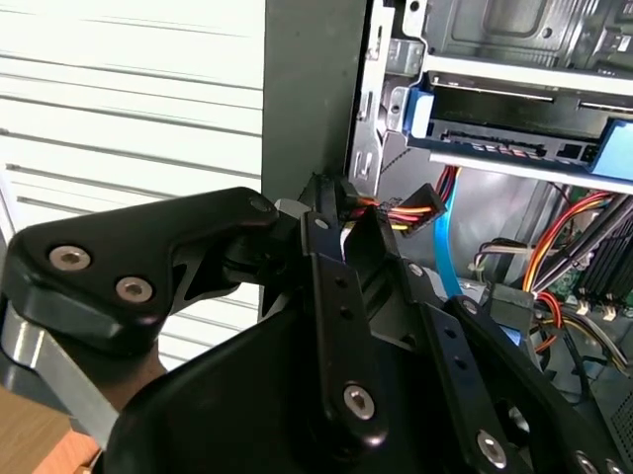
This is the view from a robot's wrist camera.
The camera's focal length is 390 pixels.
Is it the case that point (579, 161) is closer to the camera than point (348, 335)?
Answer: no
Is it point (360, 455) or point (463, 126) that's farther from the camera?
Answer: Point (463, 126) is deeper.
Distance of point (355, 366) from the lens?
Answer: It's about 0.070 meters away.
